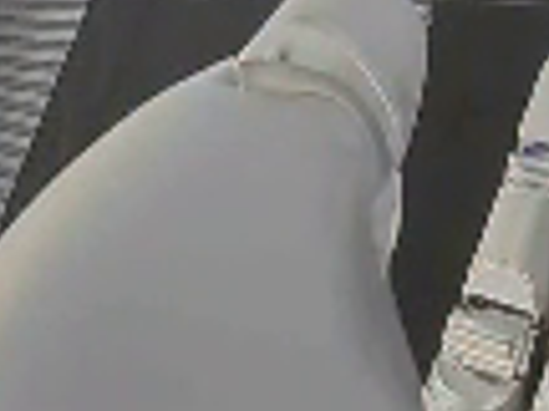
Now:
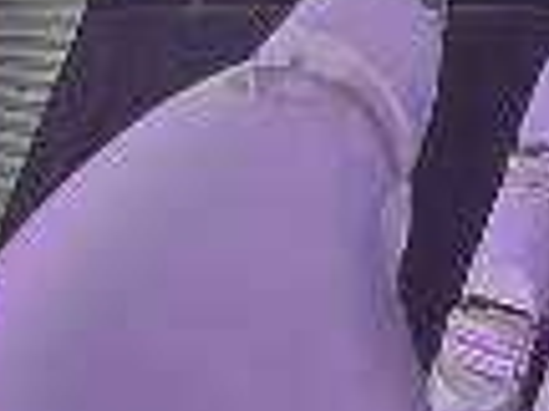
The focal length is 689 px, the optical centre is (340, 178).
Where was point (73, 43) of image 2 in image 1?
[82, 23]
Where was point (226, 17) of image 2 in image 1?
[235, 3]
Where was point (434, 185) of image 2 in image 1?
[426, 180]
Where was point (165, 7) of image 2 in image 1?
out of view
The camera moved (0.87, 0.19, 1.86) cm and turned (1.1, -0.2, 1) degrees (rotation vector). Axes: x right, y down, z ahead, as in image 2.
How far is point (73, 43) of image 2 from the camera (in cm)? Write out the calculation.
In image 1: (82, 23)
Lens distortion: too large to triangulate
Depth ~ 119.2 cm
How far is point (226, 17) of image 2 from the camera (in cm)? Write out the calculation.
In image 1: (235, 3)
Lens distortion: too large to triangulate
Depth ~ 101.5 cm
